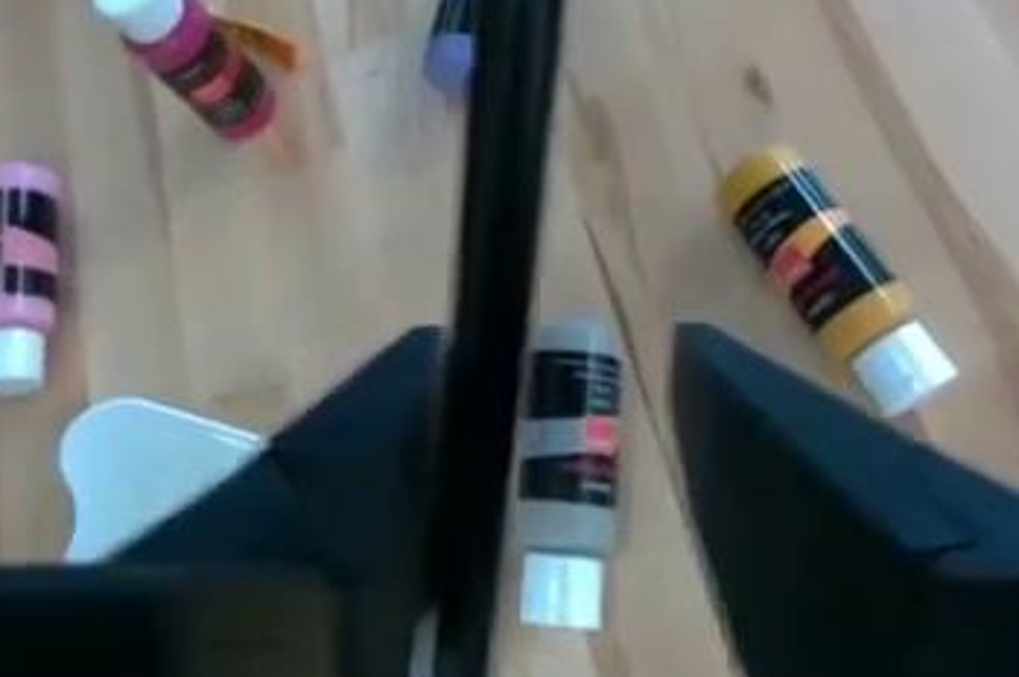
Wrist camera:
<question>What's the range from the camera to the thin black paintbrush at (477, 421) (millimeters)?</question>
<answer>~86 millimeters.</answer>
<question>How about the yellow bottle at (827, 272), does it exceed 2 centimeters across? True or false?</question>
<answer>True.</answer>
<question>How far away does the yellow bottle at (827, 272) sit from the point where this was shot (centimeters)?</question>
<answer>~31.7 centimeters.</answer>
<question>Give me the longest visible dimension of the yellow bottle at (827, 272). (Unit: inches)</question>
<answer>~3.9 inches.</answer>
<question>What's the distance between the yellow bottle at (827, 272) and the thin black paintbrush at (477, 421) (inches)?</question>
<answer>~10.1 inches.</answer>
